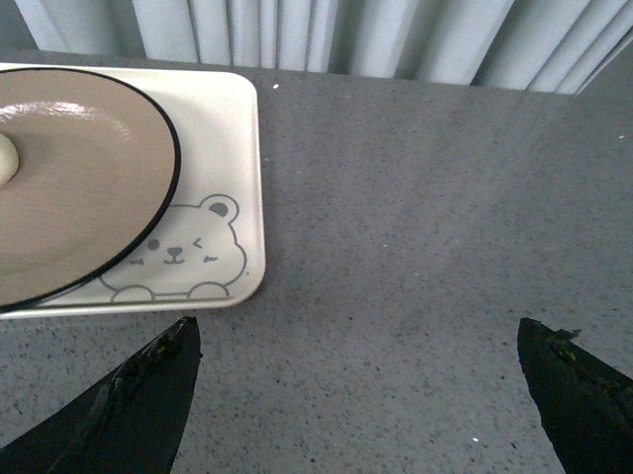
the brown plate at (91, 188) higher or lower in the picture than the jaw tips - higher
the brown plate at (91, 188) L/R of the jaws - left
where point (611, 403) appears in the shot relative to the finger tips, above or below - below
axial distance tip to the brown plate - 21.6cm
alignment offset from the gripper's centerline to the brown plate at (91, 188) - left 18.9cm; down 5.0cm
